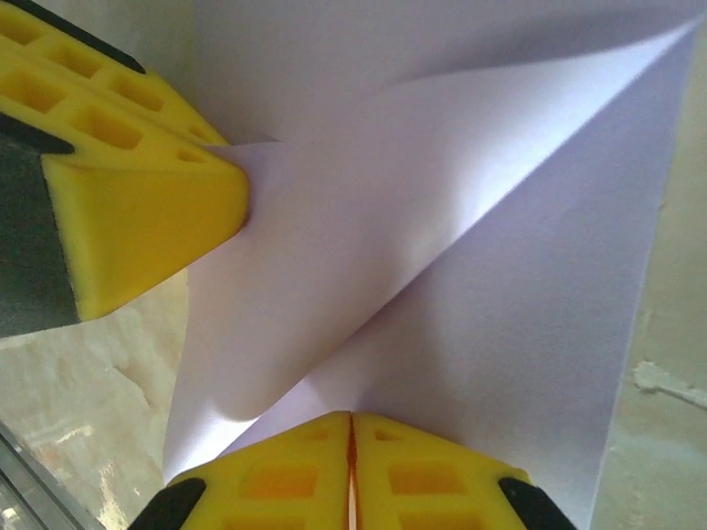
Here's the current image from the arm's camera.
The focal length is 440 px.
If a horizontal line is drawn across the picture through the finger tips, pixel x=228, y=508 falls below it.
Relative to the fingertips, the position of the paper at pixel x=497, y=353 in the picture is higher.
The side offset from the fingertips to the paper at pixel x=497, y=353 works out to 24 mm to the right.
